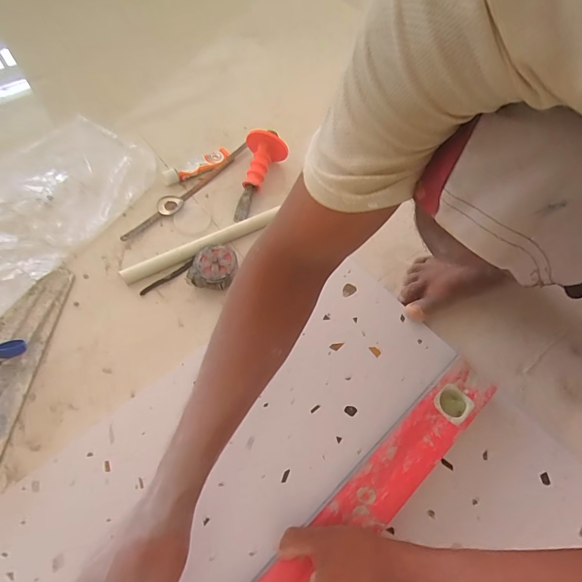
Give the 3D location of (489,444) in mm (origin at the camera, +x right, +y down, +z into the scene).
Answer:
(250, 193, 449)

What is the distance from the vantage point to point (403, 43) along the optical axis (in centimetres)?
17.7

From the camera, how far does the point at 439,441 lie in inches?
16.66

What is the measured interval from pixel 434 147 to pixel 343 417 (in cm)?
35.1

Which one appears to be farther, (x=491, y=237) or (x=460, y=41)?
(x=491, y=237)

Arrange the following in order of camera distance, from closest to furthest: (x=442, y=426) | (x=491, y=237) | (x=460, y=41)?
(x=460, y=41) < (x=491, y=237) < (x=442, y=426)

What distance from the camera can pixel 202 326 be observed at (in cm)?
51.4

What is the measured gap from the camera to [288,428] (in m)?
0.448

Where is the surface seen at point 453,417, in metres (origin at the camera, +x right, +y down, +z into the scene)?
(0.200, 0.156, 0.438)

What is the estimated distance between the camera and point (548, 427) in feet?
1.523

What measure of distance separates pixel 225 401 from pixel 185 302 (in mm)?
253

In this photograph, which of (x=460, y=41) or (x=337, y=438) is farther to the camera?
(x=337, y=438)

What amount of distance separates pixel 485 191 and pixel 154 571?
1.161ft

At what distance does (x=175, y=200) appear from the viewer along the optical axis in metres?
0.615

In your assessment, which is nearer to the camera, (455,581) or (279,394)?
(455,581)

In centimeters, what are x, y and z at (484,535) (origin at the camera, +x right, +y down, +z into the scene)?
(21.7, 27.4, 39.9)

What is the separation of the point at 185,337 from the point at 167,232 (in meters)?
0.191

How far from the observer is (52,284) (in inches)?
20.43

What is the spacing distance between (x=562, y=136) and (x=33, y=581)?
0.567 m

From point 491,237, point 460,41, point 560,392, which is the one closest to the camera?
point 460,41

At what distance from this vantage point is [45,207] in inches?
23.16

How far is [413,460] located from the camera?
0.414 meters

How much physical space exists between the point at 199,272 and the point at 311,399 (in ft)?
0.789
